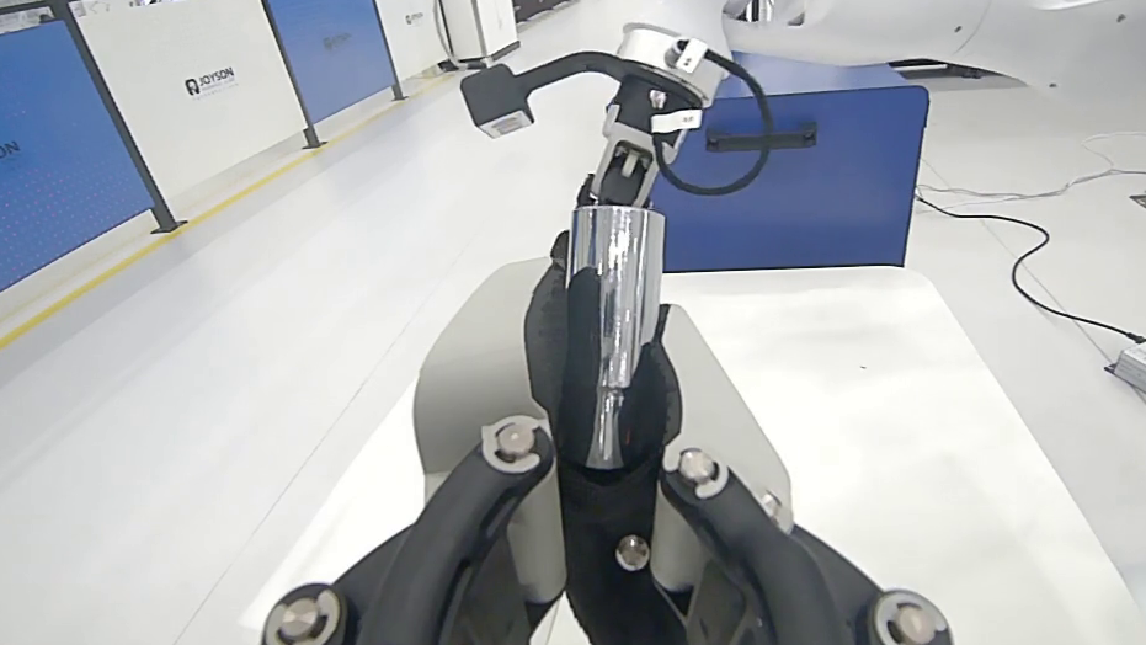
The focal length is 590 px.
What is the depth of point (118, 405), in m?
1.777
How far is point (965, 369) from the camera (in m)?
0.577
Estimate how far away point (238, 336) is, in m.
2.062
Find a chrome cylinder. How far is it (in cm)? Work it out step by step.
Pixel: (618, 246)
Endpoints: (604, 467), (618, 206)
Span in pixels = √((618 − 604)² + (467 − 206)²) = 261 px
Actual span ≈ 5.4 cm
Distance from the camera = focal length × actual span / span in pixels = 590 × 5.4 / 261 = 12.2 cm
